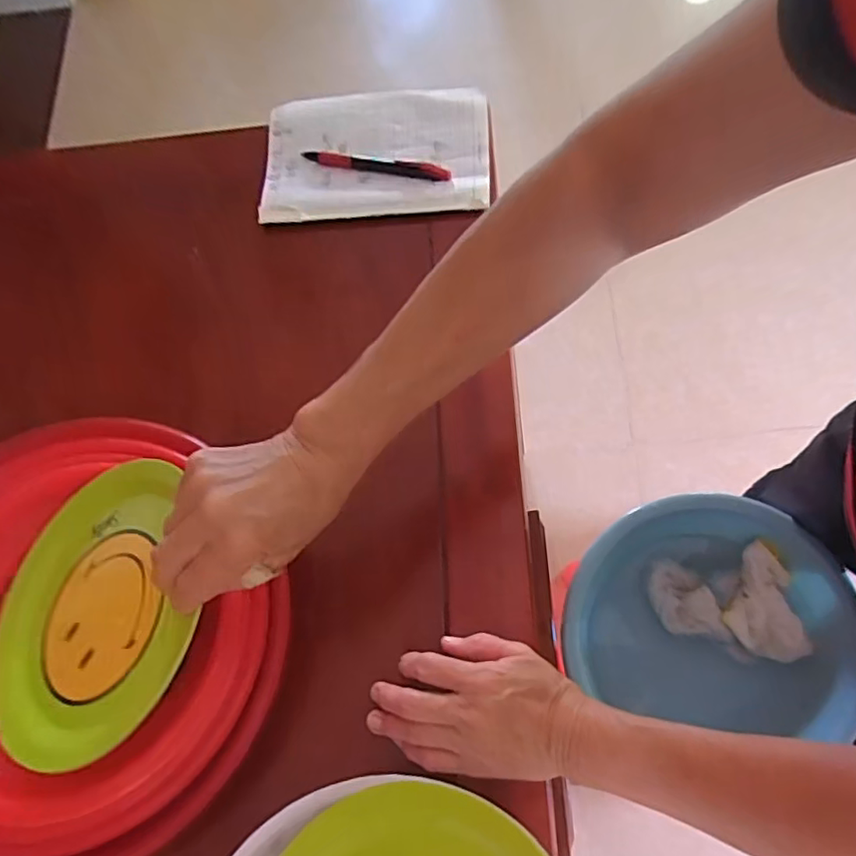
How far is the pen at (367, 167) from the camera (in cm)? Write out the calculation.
Opposite edges: (302, 154), (451, 175)
True span across the line of sight ≈ 14.0 cm
Span in pixels = √((451 - 302)² + (175 - 154)²) = 150 px
Focal length ≈ 600 px
Depth = focal length · true span / span in pixels = 600 · 14.0 / 150 = 56.0 cm
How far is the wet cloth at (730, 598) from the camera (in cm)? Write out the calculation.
Opposite edges: (652, 566), (812, 652)
True span across the line of sight ≈ 21.4 cm
Span in pixels = √((812 - 652)² + (652 - 566)²) = 182 px
Depth = focal length · true span / span in pixels = 600 · 21.4 / 182 = 70.5 cm
